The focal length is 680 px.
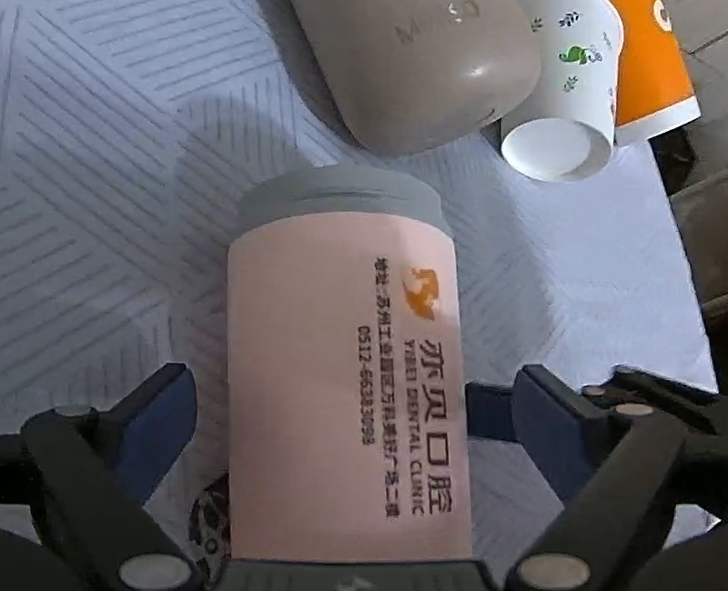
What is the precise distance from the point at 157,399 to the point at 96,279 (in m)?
0.06

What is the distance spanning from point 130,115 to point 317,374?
4.16 inches

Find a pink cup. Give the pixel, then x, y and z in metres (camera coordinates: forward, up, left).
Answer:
[342, 385], at (0.140, -0.019, 0.004)

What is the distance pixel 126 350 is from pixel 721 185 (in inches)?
44.81

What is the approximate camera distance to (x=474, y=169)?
0.966ft

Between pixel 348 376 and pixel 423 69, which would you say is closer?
pixel 348 376

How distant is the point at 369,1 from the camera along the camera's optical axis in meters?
0.20

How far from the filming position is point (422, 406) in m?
0.14

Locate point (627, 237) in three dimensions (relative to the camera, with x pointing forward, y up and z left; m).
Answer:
(0.373, 0.031, -0.153)

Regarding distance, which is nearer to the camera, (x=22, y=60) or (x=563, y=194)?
(x=22, y=60)

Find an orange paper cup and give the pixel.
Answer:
[633,15]

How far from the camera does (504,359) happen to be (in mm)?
271

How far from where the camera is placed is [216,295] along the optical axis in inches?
7.69

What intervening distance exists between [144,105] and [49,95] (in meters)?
0.03

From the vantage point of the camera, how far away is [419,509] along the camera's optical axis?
132 millimetres

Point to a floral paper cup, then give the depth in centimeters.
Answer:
[570,85], 28.0 centimeters

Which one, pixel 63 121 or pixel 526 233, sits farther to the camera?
pixel 526 233

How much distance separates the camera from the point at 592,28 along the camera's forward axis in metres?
0.29

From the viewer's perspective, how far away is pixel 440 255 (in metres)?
0.15

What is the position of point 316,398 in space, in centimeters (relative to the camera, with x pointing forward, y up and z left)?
(14.0, -2.2, 1.0)
